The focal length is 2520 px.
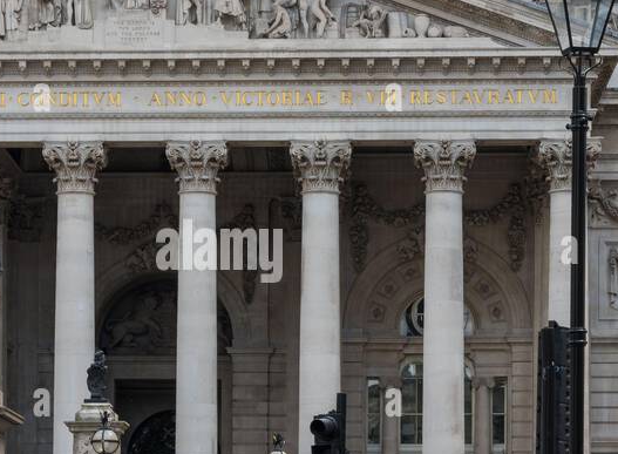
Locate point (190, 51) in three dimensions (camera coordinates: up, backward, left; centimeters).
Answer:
(498, -7149, 336)

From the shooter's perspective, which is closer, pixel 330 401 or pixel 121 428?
pixel 121 428

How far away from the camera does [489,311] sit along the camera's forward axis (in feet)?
260

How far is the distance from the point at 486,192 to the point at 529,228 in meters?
1.74

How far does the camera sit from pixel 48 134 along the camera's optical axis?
7221cm

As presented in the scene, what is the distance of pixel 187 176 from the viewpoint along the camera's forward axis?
236 feet

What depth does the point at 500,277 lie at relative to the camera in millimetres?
78814

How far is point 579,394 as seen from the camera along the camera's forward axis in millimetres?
25902

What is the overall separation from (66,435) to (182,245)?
6.26 meters

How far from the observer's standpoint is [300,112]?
71.9 metres

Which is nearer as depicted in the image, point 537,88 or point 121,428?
point 121,428

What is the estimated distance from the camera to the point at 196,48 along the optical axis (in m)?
71.6

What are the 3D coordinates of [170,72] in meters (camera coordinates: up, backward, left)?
(4.41, -71.83, 3.94)

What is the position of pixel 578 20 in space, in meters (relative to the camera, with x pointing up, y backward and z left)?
(2.32, -28.60, -3.04)

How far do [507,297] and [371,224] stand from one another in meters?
4.89

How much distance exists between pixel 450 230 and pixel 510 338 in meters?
8.25

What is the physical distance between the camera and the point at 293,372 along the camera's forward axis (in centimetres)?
7918

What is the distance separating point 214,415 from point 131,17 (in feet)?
38.0

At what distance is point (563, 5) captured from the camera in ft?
88.2

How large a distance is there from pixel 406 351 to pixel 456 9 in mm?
13359
